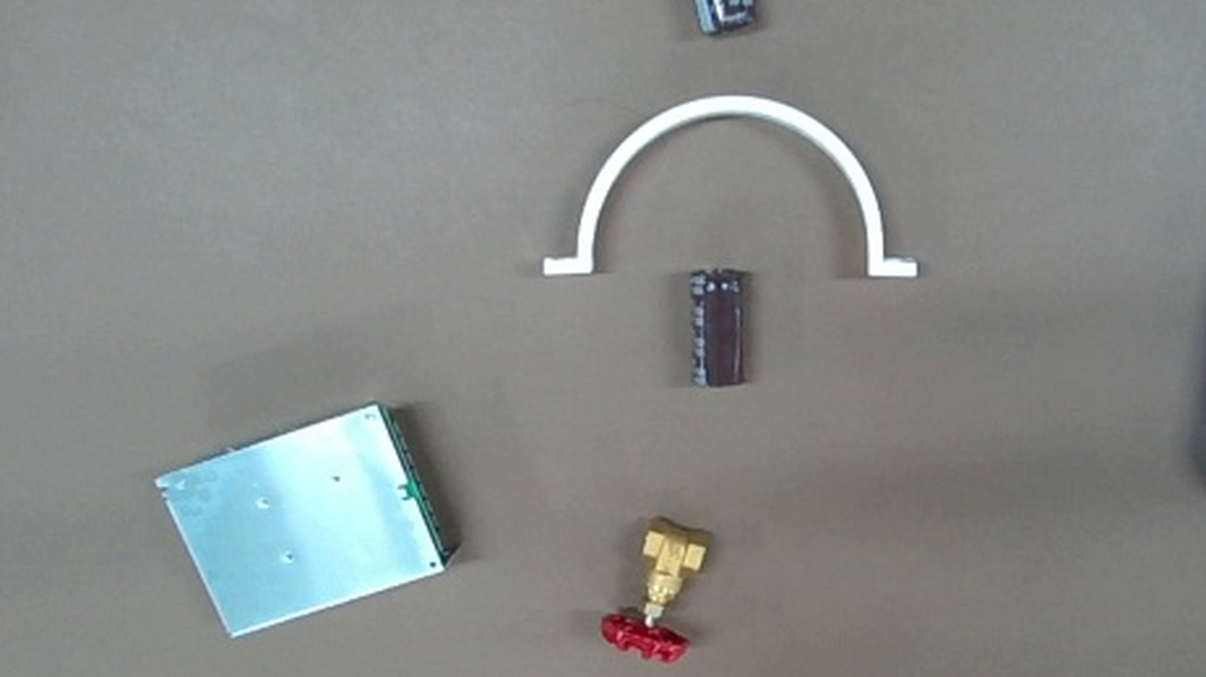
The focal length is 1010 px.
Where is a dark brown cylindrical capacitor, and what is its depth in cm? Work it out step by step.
Pixel: (717, 326)
Opposite edges: (718, 269), (718, 386)
Size in the image = 386 - 269 = 117 px
Actual size ≈ 6.2 cm
Depth = focal length * actual size / size in the image = 1010 * 6.2 / 117 = 53.5 cm
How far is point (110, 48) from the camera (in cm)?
52.6
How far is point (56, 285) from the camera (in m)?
0.55
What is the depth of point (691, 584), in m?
0.60
